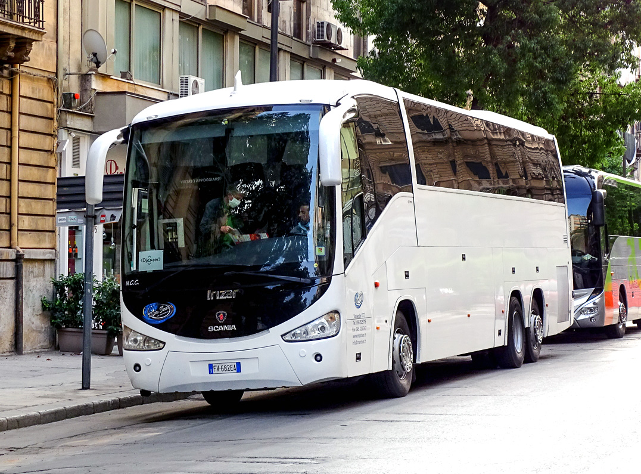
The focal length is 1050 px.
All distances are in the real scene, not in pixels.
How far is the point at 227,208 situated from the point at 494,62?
14.5 metres

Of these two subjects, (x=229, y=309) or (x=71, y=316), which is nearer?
(x=229, y=309)

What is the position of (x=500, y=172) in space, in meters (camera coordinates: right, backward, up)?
(2.62, -15.30, 0.94)

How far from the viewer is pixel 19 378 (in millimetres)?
14312

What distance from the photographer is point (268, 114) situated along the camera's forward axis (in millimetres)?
10609

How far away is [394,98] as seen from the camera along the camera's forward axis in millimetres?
12172

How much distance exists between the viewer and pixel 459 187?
1362 centimetres

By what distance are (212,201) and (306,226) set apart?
1002 millimetres

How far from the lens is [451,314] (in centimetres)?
1306

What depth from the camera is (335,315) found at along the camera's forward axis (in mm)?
10242

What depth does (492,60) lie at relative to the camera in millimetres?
23578

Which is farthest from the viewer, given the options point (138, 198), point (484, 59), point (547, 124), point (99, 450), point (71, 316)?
point (547, 124)

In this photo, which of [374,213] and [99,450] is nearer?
[99,450]

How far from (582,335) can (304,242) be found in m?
14.7

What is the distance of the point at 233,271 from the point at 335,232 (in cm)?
107

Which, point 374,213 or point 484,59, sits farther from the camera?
point 484,59

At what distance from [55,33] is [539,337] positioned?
10370 mm

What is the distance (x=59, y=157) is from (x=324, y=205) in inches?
449

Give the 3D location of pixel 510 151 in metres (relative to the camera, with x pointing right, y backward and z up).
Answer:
(2.90, -15.99, 1.30)

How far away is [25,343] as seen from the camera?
58.9 feet

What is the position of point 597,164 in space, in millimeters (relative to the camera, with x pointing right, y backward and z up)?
(9098, -34406, 2365)

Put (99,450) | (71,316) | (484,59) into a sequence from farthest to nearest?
1. (484,59)
2. (71,316)
3. (99,450)

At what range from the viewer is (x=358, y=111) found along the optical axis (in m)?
11.1
